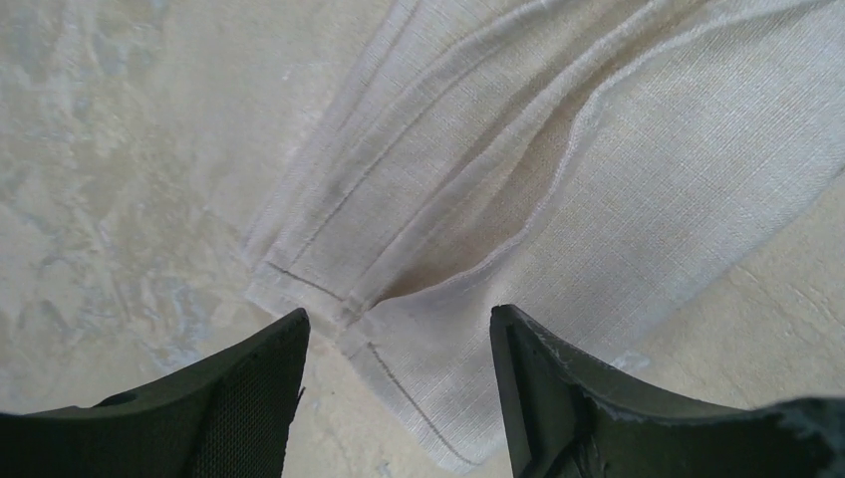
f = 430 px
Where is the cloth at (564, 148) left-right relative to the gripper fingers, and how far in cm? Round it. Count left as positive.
-6

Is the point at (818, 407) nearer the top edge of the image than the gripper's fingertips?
no

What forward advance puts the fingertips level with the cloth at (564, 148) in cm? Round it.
5

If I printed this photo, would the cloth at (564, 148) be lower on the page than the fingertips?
no

